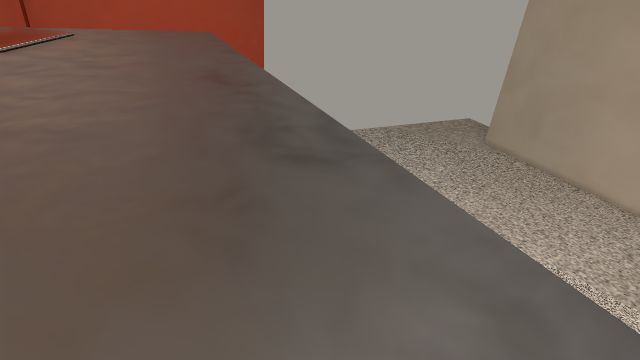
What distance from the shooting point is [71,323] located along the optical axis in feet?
0.40

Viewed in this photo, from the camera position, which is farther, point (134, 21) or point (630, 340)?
point (134, 21)

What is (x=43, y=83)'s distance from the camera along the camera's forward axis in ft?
1.19

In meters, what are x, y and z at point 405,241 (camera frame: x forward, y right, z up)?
(0.177, 0.042, -0.030)

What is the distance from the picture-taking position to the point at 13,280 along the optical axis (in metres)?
0.14

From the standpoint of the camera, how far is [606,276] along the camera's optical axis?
1.48 m

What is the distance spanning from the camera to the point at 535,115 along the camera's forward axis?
2363mm

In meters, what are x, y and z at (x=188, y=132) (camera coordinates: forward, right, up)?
(0.278, -0.101, 0.036)

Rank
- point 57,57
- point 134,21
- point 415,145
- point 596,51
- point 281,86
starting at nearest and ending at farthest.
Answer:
1. point 281,86
2. point 57,57
3. point 134,21
4. point 596,51
5. point 415,145

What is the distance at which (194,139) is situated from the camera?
26.7 cm

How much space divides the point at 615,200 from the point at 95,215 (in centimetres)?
254.8

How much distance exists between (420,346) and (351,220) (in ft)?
0.25

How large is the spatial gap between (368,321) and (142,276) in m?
0.09

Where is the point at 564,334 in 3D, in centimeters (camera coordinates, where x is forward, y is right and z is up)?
(13.5, 9.1, -5.7)

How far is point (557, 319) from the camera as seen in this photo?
141mm

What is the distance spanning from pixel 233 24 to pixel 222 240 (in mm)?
1486

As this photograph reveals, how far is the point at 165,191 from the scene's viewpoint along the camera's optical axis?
0.20 meters

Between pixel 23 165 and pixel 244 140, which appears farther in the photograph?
pixel 244 140

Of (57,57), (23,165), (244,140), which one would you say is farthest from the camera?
(57,57)

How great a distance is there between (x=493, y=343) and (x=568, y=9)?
2618mm

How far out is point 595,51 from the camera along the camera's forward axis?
78.90 inches

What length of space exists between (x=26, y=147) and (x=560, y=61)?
8.628 feet

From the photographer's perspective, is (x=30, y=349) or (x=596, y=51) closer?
(x=30, y=349)
